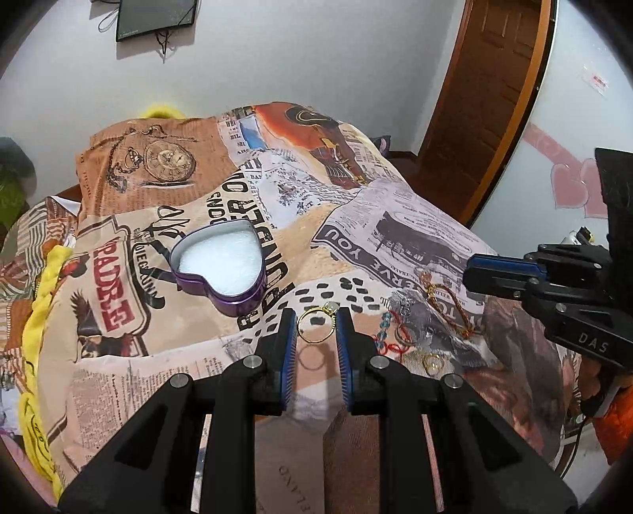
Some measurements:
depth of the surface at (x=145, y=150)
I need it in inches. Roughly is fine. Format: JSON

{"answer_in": 16}

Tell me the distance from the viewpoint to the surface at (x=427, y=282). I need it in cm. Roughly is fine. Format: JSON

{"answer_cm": 25}

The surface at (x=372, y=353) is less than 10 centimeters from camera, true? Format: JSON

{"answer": true}

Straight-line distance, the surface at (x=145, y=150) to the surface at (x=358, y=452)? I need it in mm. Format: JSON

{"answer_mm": 606}

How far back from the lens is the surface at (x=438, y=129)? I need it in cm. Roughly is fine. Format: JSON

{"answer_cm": 171}

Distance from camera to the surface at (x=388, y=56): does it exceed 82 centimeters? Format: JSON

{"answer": true}

